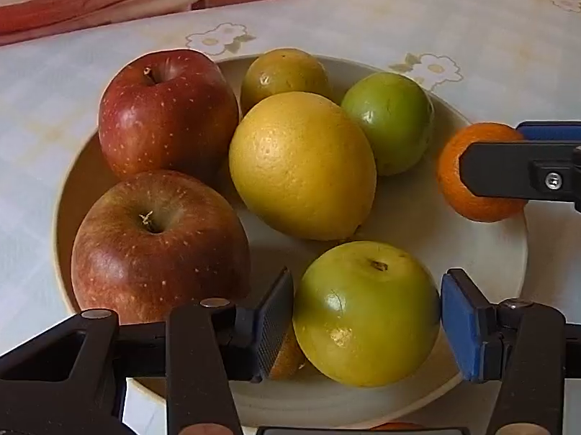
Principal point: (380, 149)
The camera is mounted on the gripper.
(1) What translation vector, in millimetres, points from the camera to the yellow lemon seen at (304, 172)? Axes: x forward, y left, z up.
Solution: 194, 22, -11
